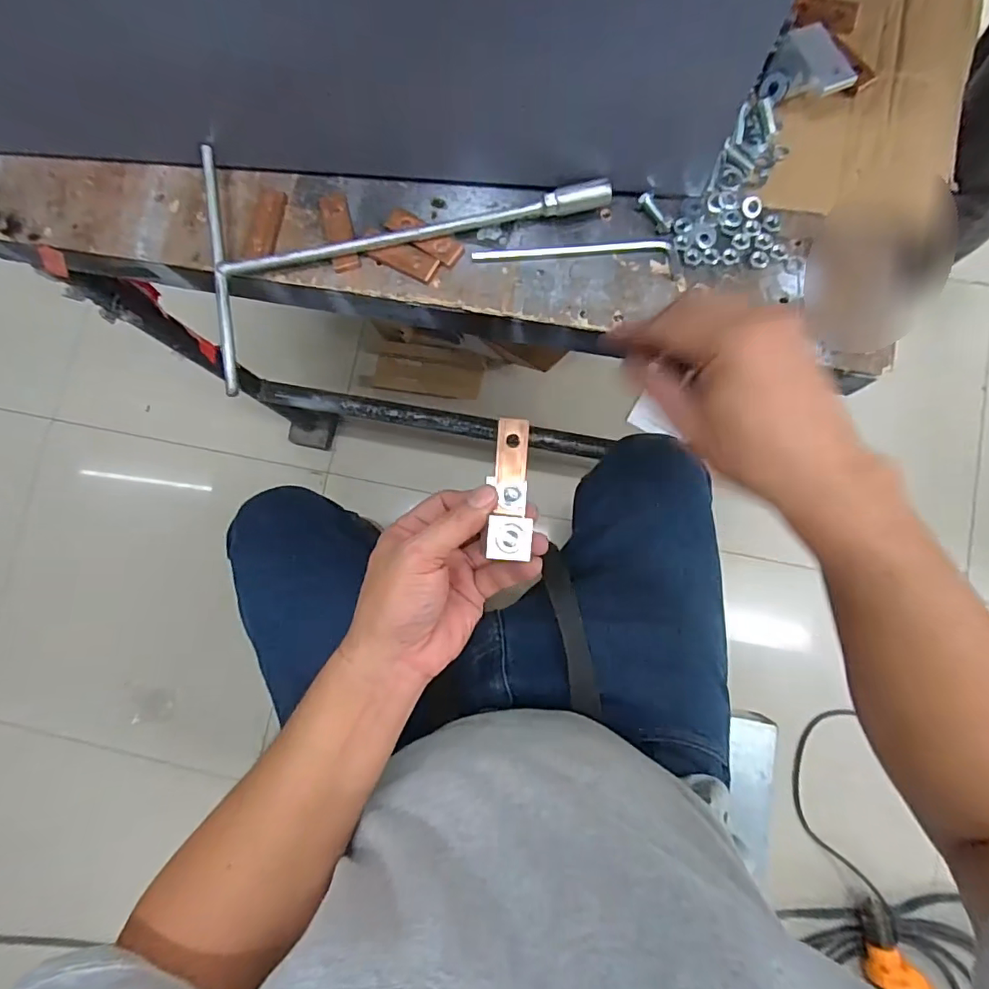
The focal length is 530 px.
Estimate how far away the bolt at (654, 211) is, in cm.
37.7
